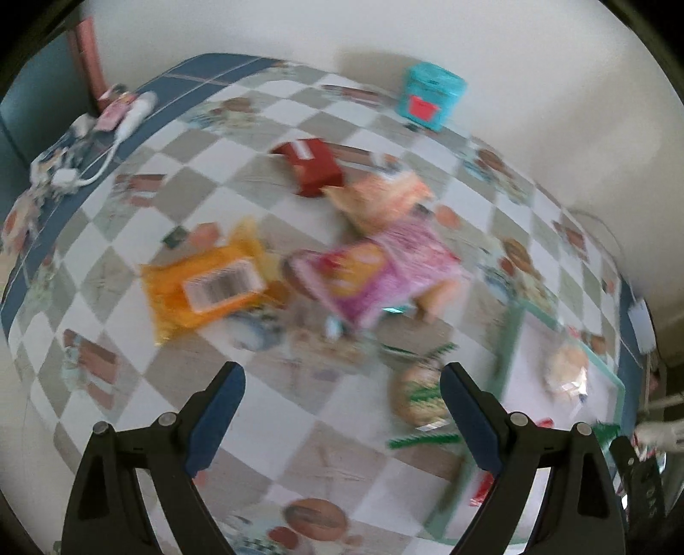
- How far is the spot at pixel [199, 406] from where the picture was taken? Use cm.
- 7.3cm
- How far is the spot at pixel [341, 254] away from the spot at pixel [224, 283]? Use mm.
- 77mm
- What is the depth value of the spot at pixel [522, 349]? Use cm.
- 21.3cm
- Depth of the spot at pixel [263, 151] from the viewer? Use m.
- 0.252m
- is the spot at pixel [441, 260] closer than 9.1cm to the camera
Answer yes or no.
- no
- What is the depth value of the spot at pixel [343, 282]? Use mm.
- 152mm
